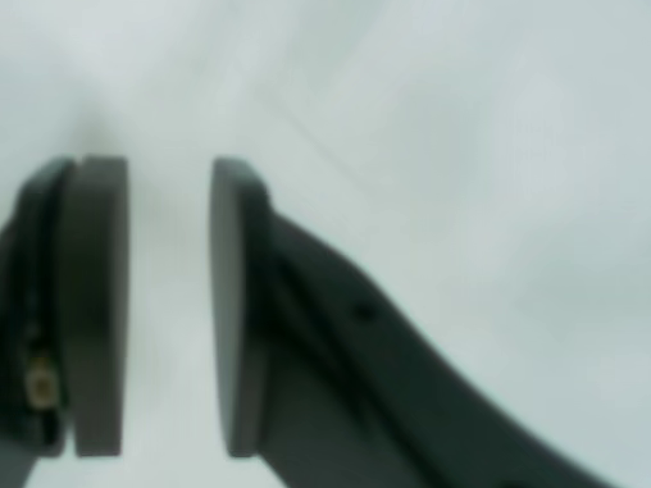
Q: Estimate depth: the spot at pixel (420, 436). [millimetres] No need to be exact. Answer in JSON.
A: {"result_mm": 67}
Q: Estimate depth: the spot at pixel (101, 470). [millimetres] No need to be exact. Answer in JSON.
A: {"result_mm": 169}
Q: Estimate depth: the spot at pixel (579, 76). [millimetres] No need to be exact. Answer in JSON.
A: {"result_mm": 197}
